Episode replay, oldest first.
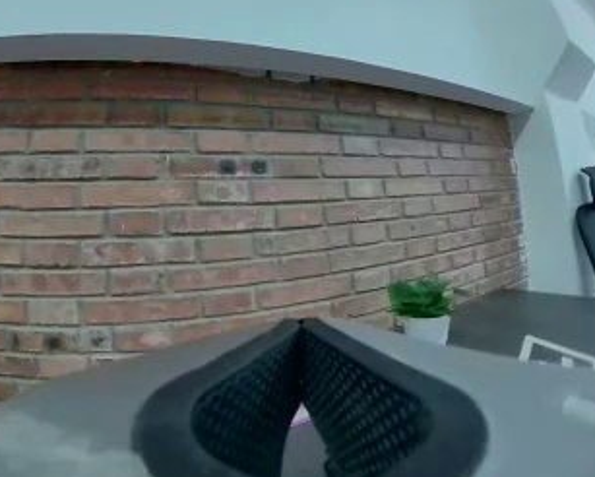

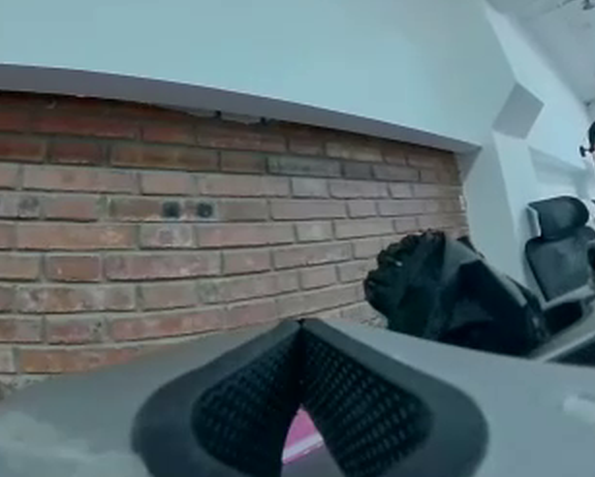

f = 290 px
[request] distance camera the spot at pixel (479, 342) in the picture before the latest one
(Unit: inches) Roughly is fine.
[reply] 25 in
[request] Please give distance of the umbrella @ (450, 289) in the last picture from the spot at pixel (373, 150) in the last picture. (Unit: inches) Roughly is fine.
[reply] 29 in
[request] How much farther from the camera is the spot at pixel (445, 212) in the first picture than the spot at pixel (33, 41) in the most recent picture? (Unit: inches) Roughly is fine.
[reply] 21 in
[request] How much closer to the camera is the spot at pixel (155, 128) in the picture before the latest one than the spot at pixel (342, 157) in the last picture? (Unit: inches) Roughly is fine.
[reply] 11 in
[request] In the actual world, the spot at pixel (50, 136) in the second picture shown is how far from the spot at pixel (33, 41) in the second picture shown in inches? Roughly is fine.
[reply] 7 in
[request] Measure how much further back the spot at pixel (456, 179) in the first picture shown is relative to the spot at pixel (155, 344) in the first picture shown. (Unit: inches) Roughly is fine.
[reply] 12 in
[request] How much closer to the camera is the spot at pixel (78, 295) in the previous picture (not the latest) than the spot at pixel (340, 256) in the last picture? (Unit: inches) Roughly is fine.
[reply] 11 in
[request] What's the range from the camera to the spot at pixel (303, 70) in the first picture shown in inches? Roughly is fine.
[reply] 23 in
